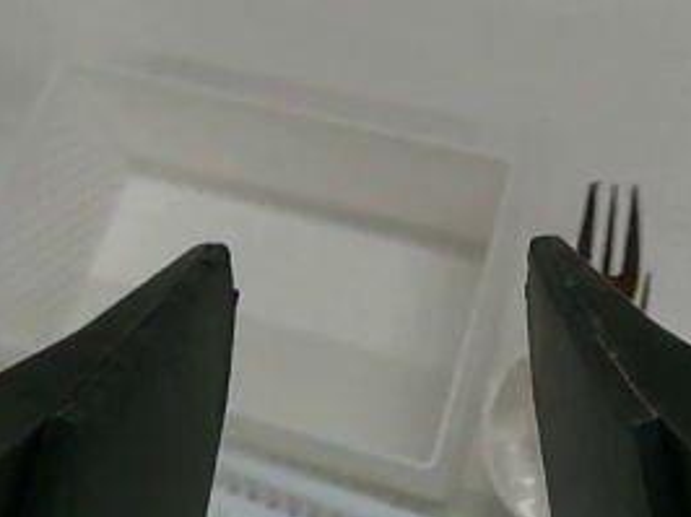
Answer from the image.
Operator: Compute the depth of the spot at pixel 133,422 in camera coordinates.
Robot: It's about 100 mm away.
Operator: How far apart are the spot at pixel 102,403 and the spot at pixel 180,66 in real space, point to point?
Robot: Close to 470 mm.
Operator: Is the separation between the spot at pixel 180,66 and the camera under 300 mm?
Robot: No
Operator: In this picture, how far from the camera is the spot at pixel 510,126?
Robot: Its depth is about 500 mm.
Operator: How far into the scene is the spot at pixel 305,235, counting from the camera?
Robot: Somewhere near 492 mm.
